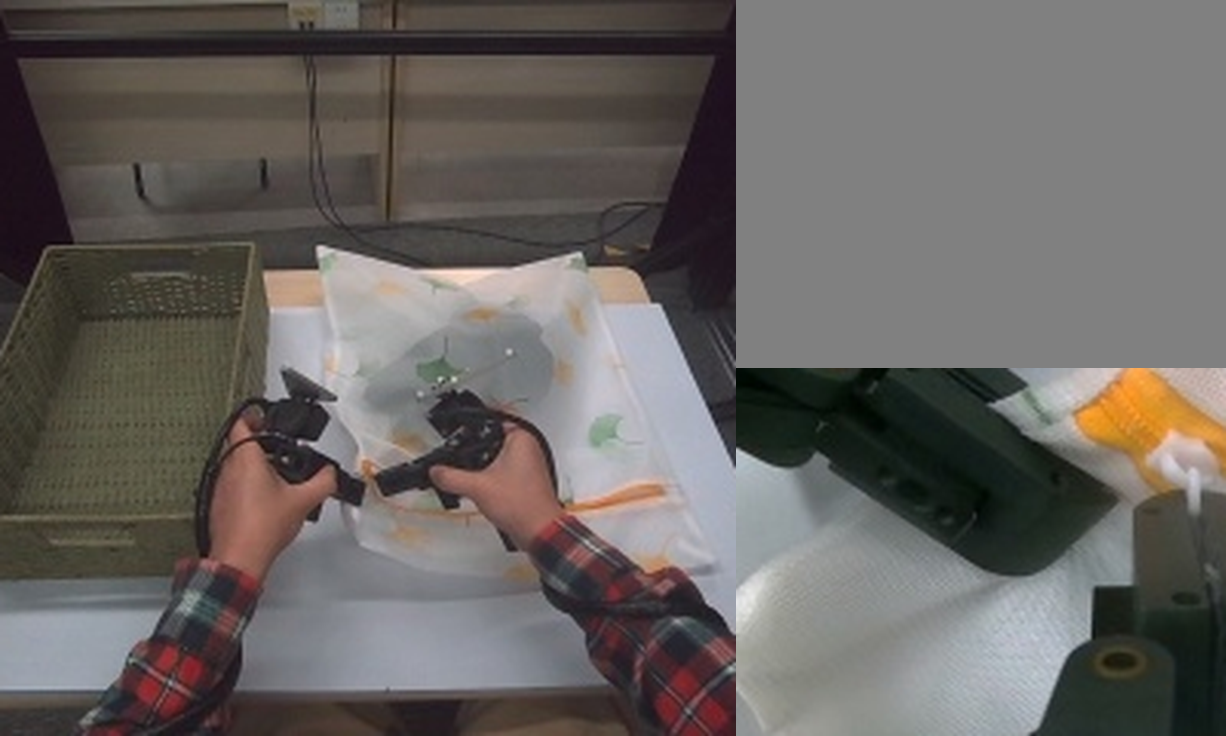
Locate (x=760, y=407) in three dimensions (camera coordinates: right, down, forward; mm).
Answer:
(-32, -21, 111)

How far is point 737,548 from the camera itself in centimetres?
28.5

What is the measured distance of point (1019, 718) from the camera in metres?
0.176

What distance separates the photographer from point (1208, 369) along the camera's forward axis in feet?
0.378

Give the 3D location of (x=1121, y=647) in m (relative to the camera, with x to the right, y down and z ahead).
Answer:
(0.015, 0.010, 0.073)

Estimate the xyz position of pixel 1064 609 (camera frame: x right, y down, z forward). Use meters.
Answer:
(0.021, 0.014, 0.172)

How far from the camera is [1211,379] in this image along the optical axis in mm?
116

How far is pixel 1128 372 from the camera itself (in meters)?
0.116

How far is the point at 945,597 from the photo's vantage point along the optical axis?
0.596ft

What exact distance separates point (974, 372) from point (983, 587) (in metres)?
0.057

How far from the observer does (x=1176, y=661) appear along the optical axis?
7.9 cm

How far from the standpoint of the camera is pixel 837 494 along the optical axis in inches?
10.25

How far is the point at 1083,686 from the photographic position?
2.68 inches
